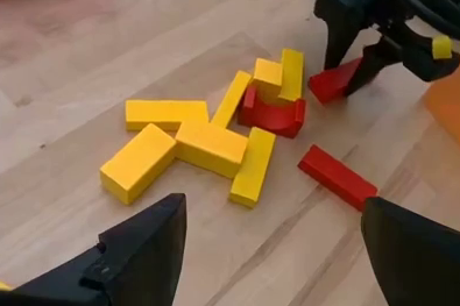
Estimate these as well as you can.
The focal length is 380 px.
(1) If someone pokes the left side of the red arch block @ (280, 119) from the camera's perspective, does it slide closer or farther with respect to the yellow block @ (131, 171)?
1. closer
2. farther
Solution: 2.
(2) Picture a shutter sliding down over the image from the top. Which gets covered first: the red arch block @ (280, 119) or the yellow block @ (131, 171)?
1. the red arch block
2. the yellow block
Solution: 1.
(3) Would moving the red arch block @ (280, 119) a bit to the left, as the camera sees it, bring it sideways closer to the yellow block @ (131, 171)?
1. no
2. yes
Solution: 2.
